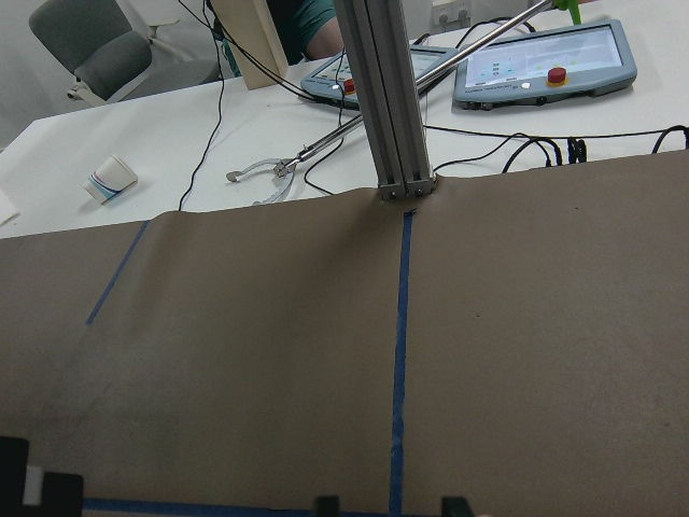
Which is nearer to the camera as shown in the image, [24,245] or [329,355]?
[329,355]

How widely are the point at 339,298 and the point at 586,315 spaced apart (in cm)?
23.9

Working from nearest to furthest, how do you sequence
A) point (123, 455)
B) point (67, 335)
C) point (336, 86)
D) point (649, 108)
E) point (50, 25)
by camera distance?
point (123, 455) → point (67, 335) → point (649, 108) → point (336, 86) → point (50, 25)

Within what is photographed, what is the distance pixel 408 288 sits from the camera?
1.708ft

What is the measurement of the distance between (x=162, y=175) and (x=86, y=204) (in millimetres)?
170

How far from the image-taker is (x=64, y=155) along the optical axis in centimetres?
125.6

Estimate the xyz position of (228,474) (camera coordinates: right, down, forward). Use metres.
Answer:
(-0.100, 0.186, 0.426)

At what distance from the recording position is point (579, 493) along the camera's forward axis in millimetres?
349

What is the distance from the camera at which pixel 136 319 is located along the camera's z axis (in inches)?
23.38

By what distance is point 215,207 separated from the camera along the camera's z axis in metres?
0.921

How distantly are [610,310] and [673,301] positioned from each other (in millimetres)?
52

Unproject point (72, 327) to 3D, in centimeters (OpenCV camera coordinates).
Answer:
(-33.6, 8.7, 61.2)

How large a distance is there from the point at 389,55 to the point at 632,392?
0.375 m

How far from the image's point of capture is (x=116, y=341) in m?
0.575

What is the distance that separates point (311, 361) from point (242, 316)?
0.112 meters

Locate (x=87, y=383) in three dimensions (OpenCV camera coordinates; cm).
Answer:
(-28.1, 13.8, 54.0)

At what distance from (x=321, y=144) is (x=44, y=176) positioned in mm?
737

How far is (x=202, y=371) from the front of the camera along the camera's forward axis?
0.512 m

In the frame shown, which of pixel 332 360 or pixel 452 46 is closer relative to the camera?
pixel 332 360

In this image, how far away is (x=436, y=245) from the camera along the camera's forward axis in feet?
1.817

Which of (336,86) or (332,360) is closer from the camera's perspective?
(332,360)

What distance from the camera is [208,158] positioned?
105.5 centimetres

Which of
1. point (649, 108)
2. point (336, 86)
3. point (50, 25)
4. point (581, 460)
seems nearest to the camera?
point (581, 460)
